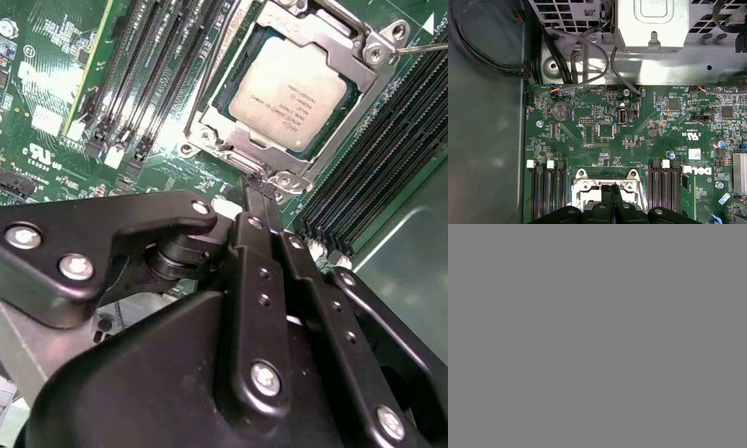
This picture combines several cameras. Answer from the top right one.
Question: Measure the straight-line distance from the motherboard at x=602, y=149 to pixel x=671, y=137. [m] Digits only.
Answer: 0.076

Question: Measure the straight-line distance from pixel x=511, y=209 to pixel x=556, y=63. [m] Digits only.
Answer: 0.160

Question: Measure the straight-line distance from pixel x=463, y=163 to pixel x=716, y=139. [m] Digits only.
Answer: 0.230

